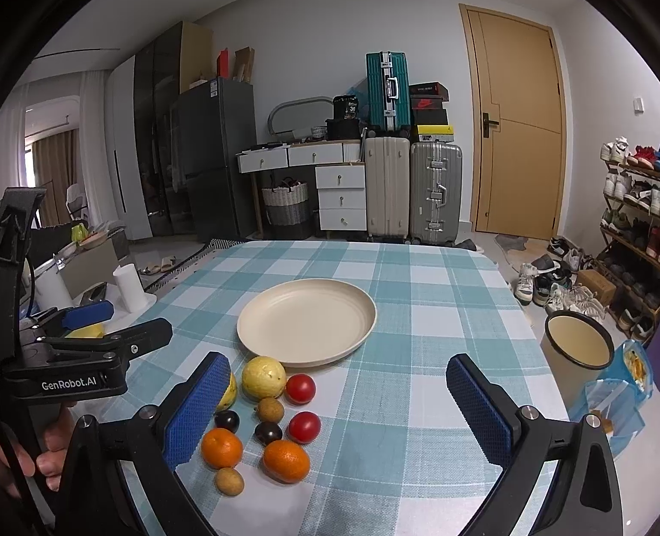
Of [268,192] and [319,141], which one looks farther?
[268,192]

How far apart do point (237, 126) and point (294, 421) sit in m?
2.603

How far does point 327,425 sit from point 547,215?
3031mm

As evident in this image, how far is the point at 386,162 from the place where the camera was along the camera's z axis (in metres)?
1.905

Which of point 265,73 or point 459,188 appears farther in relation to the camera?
point 265,73

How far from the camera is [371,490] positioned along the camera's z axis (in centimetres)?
16.6

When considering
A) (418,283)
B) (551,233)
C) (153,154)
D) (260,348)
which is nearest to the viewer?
(260,348)

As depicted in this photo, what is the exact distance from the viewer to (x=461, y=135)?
6.714 feet

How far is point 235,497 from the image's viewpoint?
6.22 inches

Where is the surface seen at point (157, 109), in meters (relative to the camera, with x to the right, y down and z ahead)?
(-2.001, -1.868, 2.146)

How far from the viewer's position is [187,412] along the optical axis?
69 mm

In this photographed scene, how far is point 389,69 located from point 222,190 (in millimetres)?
1800

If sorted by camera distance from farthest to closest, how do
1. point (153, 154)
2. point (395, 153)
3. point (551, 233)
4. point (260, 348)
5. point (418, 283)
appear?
point (153, 154)
point (551, 233)
point (395, 153)
point (418, 283)
point (260, 348)

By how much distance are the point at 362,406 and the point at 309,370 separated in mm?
86

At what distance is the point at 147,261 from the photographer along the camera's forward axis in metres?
2.346

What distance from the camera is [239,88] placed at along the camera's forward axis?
2.043m

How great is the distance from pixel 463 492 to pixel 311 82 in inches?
113.70

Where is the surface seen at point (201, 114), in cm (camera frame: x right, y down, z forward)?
(-119.5, -144.5, 193.3)

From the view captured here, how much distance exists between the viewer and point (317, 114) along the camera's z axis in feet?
7.209

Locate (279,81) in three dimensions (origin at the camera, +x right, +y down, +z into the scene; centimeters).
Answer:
(-53.5, -195.9, 220.4)

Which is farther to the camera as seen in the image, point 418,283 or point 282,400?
point 418,283

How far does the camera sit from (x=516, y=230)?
224.4 centimetres

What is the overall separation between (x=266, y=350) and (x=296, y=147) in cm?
194.0
